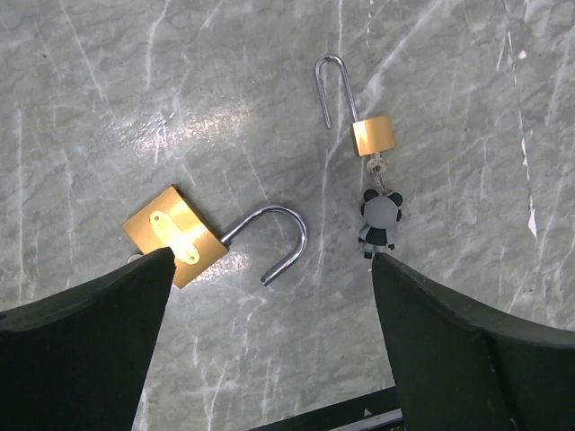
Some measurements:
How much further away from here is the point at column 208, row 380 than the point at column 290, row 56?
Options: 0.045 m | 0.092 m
0.045 m
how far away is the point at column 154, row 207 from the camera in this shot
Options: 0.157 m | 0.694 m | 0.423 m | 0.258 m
0.258 m
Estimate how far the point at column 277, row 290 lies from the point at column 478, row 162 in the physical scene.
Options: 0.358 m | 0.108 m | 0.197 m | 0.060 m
0.197 m
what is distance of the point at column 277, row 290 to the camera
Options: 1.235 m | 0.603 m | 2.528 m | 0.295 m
0.295 m
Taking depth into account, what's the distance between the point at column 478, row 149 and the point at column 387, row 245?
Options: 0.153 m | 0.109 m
0.109 m
